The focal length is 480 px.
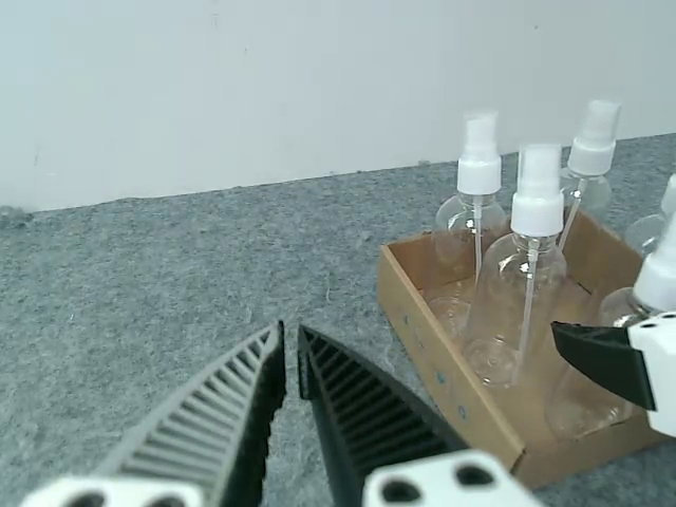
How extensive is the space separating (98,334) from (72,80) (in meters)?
0.220

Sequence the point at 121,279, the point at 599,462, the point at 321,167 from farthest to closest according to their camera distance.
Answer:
the point at 321,167
the point at 121,279
the point at 599,462

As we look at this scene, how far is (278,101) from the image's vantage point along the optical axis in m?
0.422

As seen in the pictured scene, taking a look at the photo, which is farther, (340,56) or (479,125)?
(340,56)

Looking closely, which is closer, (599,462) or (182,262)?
(599,462)

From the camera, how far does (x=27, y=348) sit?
0.914 ft

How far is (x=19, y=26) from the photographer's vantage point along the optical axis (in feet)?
1.181

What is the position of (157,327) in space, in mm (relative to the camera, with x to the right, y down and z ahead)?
(-104, 47, 293)

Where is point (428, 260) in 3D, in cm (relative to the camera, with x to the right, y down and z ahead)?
(6.4, 0.7, 30.6)

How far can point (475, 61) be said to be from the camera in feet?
1.423

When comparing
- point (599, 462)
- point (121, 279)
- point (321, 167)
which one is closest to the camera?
point (599, 462)

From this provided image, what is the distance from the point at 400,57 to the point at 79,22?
0.258 meters

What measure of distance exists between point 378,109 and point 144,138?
0.686 ft

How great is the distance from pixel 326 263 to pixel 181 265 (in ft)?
0.335

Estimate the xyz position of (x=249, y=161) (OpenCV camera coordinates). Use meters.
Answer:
(-0.073, -0.083, 0.445)

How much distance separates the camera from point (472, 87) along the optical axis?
1.459 ft

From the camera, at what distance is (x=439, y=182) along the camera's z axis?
1.387 ft

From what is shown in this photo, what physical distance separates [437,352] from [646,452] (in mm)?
116

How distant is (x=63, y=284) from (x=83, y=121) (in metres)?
0.155

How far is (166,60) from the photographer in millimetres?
390

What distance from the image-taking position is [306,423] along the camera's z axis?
0.805ft

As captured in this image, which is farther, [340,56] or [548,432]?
[340,56]

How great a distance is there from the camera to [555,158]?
217 millimetres
